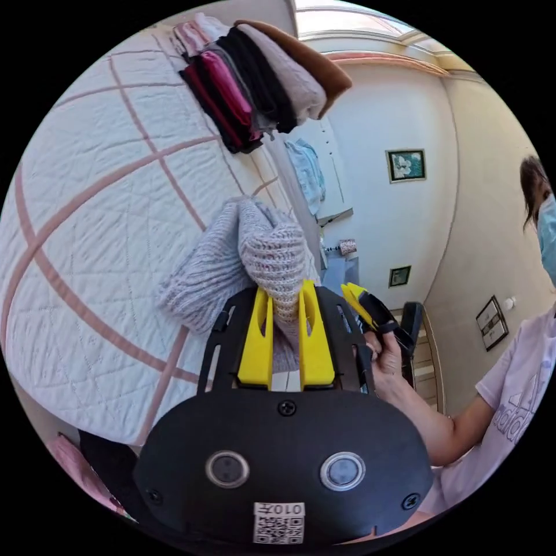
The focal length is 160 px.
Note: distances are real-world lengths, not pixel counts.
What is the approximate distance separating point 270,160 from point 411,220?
2.61 metres

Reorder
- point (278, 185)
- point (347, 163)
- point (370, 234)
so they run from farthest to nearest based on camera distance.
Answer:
point (370, 234)
point (347, 163)
point (278, 185)

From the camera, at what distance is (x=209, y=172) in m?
0.28

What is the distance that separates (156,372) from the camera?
0.14 m

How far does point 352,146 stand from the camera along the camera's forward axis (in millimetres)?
1475

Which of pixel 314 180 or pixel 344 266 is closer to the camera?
pixel 314 180

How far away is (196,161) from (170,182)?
98 mm

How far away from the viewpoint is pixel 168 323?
17.1 centimetres

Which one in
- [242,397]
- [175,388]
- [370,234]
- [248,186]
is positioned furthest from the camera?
[370,234]

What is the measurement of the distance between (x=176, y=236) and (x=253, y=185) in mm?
370

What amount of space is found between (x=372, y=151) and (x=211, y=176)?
2.30 meters

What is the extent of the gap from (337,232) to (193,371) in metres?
2.71

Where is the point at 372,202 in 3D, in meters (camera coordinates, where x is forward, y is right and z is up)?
(2.011, 1.362, 1.204)

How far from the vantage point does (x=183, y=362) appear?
179mm

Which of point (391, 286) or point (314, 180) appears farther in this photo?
point (391, 286)

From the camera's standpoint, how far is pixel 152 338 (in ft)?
0.48

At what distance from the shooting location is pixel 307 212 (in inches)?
58.02

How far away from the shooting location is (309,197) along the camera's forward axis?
1.64 metres

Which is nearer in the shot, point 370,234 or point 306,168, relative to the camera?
point 306,168

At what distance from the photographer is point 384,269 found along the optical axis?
2.90 m

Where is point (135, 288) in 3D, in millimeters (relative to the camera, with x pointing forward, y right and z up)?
(138, -161, -4)

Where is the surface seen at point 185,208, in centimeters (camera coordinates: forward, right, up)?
(22.0, -15.3, 12.2)

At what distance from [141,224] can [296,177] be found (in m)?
1.57
